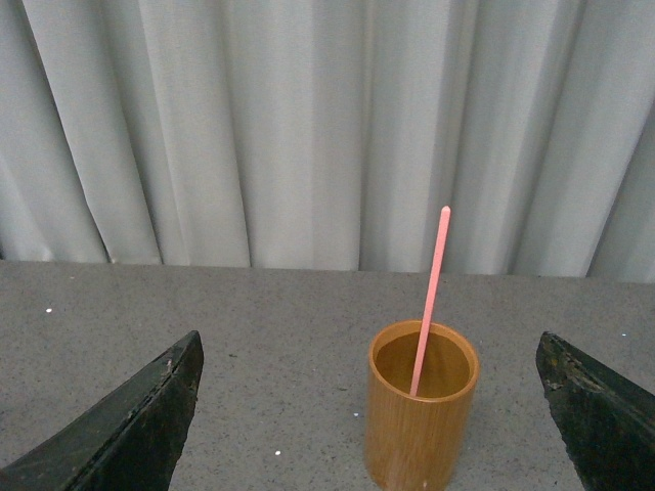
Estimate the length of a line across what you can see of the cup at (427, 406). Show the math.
Real span ≈ 7.3 cm
Endpoints: (367, 404), (468, 408)
Span in the image = √((468 − 367)² + (408 − 404)²) = 101 px
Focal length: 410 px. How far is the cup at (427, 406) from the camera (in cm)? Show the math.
Depth = focal length × real span ÷ span in the image = 410 × 7.3 ÷ 101 = 29.6 cm
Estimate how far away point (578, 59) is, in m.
0.513
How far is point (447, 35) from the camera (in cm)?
46.2
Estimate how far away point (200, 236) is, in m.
0.610
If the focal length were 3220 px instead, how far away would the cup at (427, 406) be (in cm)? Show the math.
Depth = focal length × real span ÷ span in the image = 3220 × 7.3 ÷ 101 = 232.7 cm
